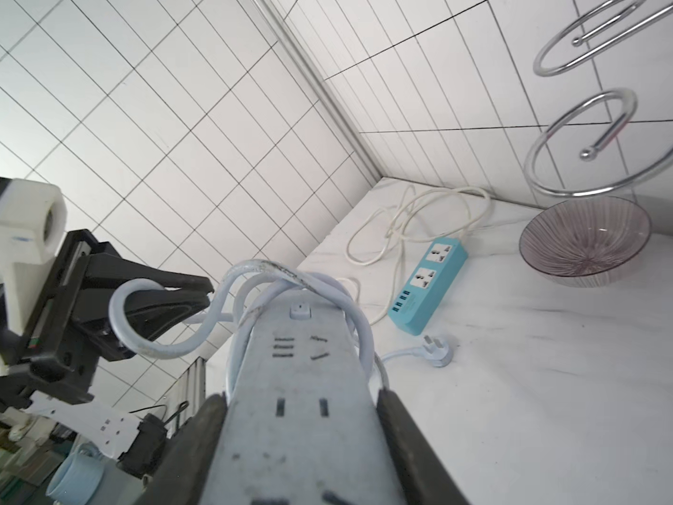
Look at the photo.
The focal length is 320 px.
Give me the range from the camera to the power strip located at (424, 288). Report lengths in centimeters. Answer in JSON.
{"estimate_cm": 49.8}

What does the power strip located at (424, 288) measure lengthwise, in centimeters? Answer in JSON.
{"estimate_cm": 16.8}

